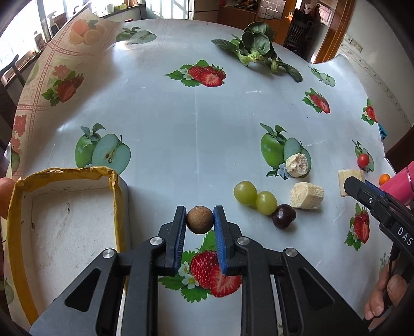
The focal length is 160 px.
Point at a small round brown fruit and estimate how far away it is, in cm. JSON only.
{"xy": [199, 219], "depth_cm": 10.8}
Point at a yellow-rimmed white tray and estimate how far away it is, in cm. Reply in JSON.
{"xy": [114, 186], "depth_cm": 12.9}
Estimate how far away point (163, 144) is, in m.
0.18
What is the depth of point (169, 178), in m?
0.17
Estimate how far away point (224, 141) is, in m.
0.19
